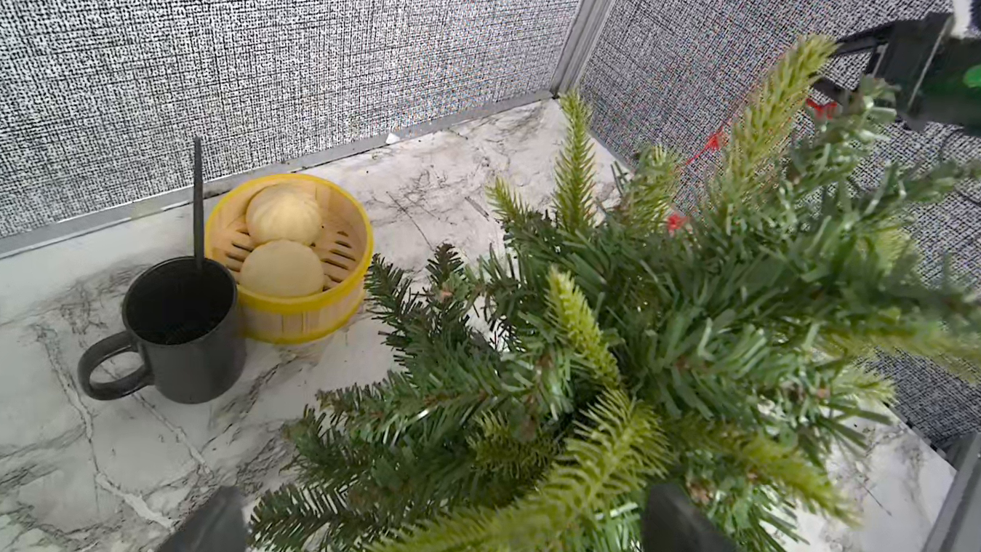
Question: Does the yellow-rimmed steamer basket seen at column 284, row 321 lie on the left-hand or right-hand side of the gripper? Use a full sentence.
Answer: To center on the yellow-rimmed steamer basket seen at column 284, row 321, the arm must translate left.

Question: Compute the lateral displacement of the black mug seen at column 182, row 321 from the center of the fingertips. Give it in m. Use a full sentence.
Answer: The TCP must translate sideways to align with the black mug seen at column 182, row 321, by 0.216 metres left.

Question: How far ahead of the fingertips is the yellow-rimmed steamer basket seen at column 284, row 321, measured along the gripper's pointing direction in m? Use a full sentence.
Answer: The gripper's remaining advance to be level with the yellow-rimmed steamer basket seen at column 284, row 321 is 0.302 metres.

Question: What distance separates the black mug seen at column 182, row 321 from the camera in m? Use a full sentence.
Answer: In camera coordinates, the black mug seen at column 182, row 321 has a depth of 0.419 metres.

